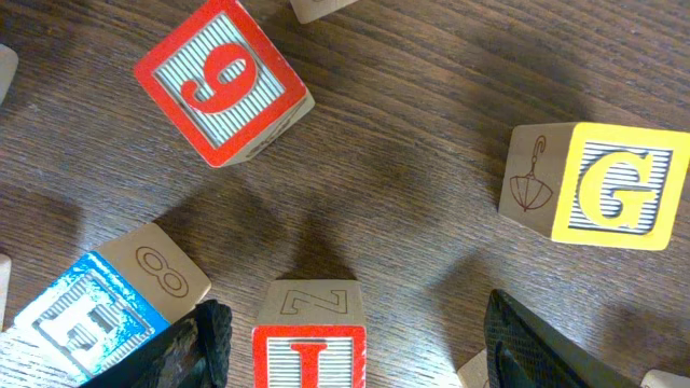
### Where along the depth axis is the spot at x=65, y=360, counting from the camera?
It's about 9.0 cm away.

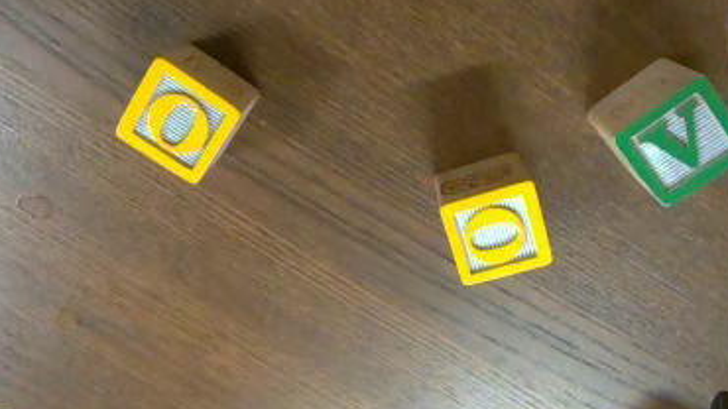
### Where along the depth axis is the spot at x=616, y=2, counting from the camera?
It's about 20.6 cm away.

